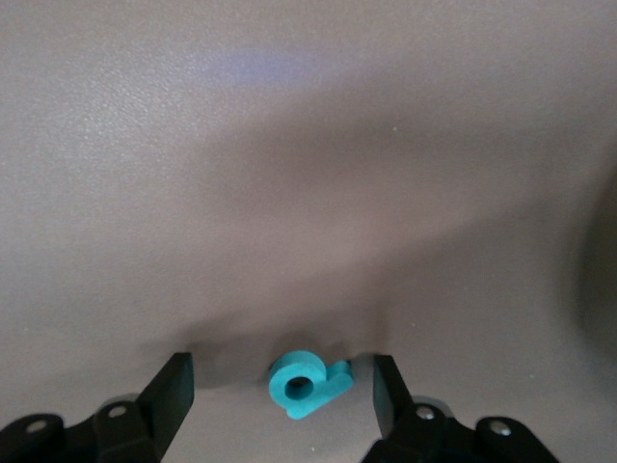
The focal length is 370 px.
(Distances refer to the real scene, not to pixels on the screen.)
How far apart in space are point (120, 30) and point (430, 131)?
0.109 m

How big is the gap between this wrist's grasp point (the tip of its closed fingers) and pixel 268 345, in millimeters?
19

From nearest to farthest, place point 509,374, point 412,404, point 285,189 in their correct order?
1. point 412,404
2. point 285,189
3. point 509,374

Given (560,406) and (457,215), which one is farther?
(560,406)

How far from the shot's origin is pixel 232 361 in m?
0.155

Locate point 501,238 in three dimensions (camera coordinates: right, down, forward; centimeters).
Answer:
(7.3, 0.2, 14.1)

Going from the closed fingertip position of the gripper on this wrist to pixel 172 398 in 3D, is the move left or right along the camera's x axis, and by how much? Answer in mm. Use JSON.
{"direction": "left", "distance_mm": 38}

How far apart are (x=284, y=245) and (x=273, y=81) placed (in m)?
0.058

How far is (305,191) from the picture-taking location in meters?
0.136

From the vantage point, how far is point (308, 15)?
0.120m

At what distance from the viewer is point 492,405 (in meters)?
0.162

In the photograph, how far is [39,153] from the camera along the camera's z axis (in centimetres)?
13.1

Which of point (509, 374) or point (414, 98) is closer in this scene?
point (414, 98)

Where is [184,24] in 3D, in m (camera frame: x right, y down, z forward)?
(-0.041, -0.068, 0.121)

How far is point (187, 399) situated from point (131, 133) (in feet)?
0.340

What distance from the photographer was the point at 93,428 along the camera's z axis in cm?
10.6

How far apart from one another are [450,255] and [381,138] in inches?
2.05

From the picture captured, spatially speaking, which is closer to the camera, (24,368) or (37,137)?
(37,137)

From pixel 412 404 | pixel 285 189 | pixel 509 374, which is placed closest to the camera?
pixel 412 404

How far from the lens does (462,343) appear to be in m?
0.153

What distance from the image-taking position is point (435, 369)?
15.6 cm

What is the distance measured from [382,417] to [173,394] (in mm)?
75

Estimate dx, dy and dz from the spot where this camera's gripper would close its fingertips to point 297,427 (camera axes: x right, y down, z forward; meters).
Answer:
(0.005, 0.026, 0.000)

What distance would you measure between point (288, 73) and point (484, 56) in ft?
0.215

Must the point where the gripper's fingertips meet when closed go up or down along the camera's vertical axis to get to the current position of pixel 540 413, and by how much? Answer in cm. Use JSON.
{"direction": "down", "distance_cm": 2.0}

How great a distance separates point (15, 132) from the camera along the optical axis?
0.425ft

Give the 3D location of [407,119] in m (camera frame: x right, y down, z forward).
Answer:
(0.033, -0.039, 0.129)
